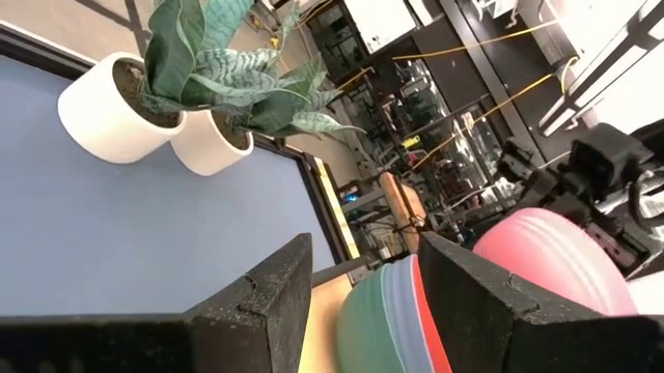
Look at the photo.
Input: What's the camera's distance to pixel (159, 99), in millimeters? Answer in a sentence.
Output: Pixel (159, 99) appears at a camera distance of 339 mm.
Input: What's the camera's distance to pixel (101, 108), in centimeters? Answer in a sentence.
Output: From the lens, pixel (101, 108) is about 32.5 cm away.
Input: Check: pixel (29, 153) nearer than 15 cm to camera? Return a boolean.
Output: False
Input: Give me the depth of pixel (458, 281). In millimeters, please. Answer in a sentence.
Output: In this image, the depth of pixel (458, 281) is roughly 79 mm.
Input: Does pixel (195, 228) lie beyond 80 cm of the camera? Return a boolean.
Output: False
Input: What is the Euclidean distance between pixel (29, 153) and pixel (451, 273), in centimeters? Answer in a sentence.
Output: Going straight from pixel (29, 153) to pixel (451, 273) covers 38.2 cm.
